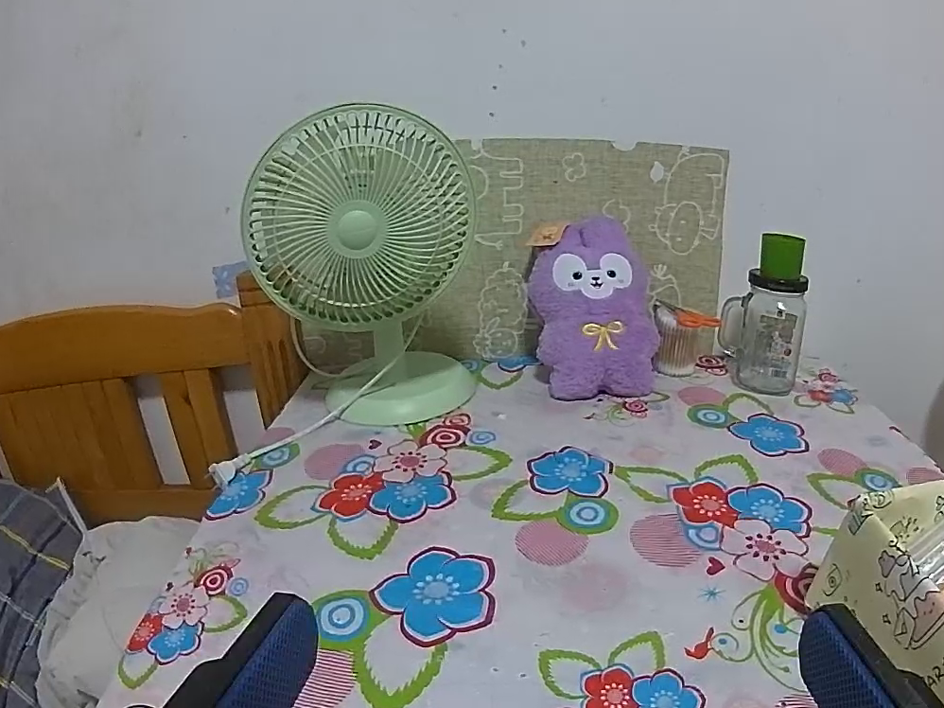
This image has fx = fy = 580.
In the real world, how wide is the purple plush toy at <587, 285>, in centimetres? It's about 12.2 cm across.
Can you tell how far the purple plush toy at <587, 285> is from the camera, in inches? 24.9 in from the camera.
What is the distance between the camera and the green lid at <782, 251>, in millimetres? 598 mm, roughly.
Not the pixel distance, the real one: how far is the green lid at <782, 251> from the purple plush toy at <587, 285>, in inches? About 8.9 in, straight-line.
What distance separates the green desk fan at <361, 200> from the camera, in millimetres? Roughly 450 mm.
